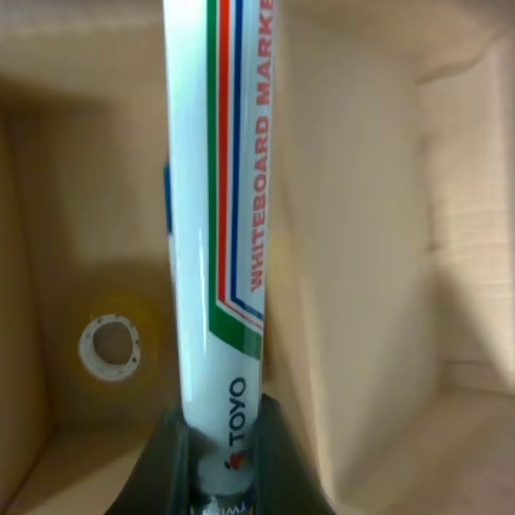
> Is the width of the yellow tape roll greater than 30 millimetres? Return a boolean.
true
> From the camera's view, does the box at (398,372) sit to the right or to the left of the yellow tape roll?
right
